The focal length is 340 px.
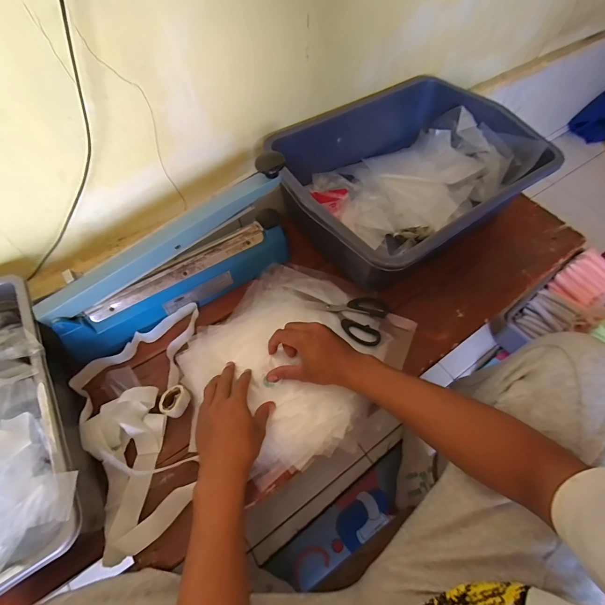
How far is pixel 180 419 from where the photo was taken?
51.3 centimetres

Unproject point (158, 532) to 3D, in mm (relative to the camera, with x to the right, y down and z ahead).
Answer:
(-178, 283, 417)

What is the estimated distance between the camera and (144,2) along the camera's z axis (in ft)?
1.382

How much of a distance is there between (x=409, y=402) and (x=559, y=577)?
24.9 cm

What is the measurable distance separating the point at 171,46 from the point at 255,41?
134 millimetres

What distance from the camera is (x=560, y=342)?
0.437 metres

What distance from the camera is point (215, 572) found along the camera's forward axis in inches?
13.09

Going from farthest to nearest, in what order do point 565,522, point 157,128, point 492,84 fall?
1. point 492,84
2. point 157,128
3. point 565,522

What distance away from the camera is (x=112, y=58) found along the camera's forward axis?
43.8 centimetres

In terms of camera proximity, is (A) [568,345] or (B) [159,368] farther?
(B) [159,368]

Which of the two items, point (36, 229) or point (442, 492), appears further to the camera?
point (36, 229)

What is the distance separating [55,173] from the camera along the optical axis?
49.1cm

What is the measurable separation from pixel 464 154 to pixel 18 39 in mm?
795

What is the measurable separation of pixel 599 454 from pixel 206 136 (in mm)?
710

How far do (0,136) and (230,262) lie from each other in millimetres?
334

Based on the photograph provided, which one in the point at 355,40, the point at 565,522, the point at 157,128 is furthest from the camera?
the point at 355,40

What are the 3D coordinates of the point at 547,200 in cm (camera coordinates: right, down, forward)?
(100.8, -41.9, 139.2)

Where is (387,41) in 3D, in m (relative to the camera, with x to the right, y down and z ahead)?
(0.174, -0.530, 0.688)

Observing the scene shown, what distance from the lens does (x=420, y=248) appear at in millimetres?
518

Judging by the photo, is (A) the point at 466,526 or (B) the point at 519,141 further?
(B) the point at 519,141

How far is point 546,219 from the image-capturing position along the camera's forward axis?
76.3cm

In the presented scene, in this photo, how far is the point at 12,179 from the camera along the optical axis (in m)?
0.468

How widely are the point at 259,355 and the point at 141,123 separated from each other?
40.1 centimetres
